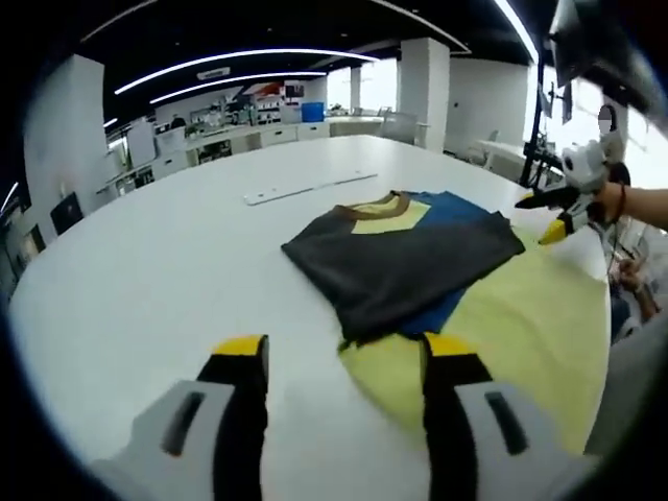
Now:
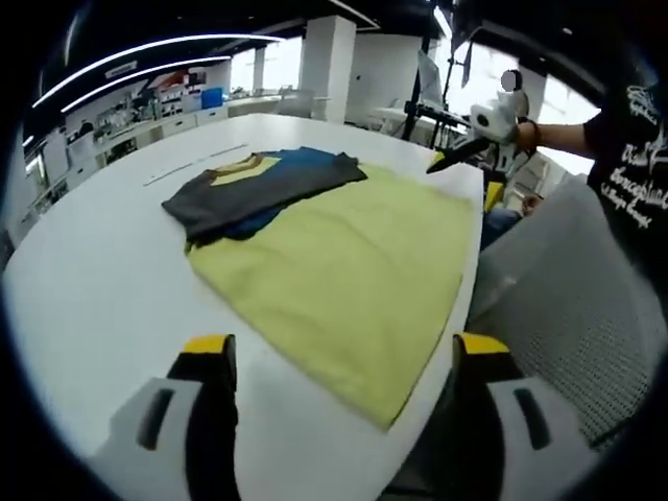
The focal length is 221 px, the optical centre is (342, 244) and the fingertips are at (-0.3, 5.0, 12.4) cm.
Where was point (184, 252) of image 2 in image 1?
[337, 347]
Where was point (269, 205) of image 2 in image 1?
[448, 288]
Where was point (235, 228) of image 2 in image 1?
[412, 322]
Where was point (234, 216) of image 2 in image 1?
[408, 303]
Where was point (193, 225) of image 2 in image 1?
[348, 309]
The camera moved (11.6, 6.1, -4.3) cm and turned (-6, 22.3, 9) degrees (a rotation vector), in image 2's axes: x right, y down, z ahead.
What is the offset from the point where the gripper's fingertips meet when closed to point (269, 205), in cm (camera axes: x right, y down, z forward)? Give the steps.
Match in image 1: (448, 288)
Lens distortion: too large to triangulate
Depth ≈ 26.7 cm
Right of the camera ≈ -9.2 cm
Down from the camera ≈ -5.1 cm
From the fingertips = (right, down, depth) - fingertips = (-9.2, -5.1, 26.7) - (-0.3, 5.0, 12.4) = (-8.9, -10.1, 14.3) cm
Would closing now pinch that exact spot? no
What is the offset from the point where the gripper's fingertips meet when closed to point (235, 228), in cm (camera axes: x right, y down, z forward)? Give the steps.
Match in image 1: (412, 322)
Lens distortion: too large to triangulate
Depth ≈ 22.7 cm
Right of the camera ≈ -12.0 cm
Down from the camera ≈ -1.9 cm
From the fingertips = (right, down, depth) - fingertips = (-12.0, -1.9, 22.7) - (-0.3, 5.0, 12.4) = (-11.7, -6.9, 10.3) cm
Would closing now pinch that exact spot? no
